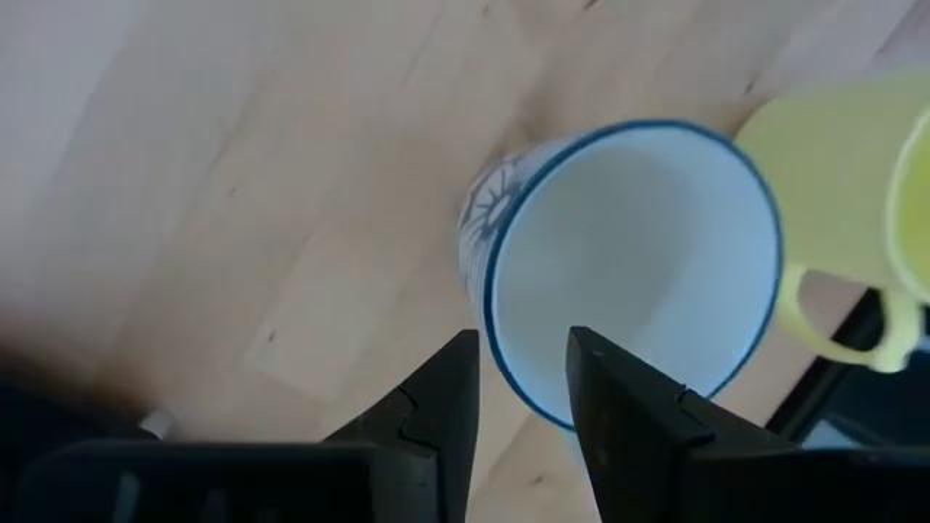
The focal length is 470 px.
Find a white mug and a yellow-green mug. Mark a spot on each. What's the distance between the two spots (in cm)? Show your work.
White mug: pixel (563, 209), depth ≈ 22.1 cm
Yellow-green mug: pixel (834, 140), depth ≈ 17.0 cm
Offset across the image ≈ 9.1 cm
Depth offset = 22.1 - 17.0 = 5.1 cm
Straight-line distance = √(offset across the image² + depth offset²) = √(9.1² + 5.1²) = 10.4 cm
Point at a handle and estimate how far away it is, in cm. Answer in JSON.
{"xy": [887, 358], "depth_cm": 18.7}
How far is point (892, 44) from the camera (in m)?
0.238
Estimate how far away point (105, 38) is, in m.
0.176
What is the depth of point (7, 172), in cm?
18.0
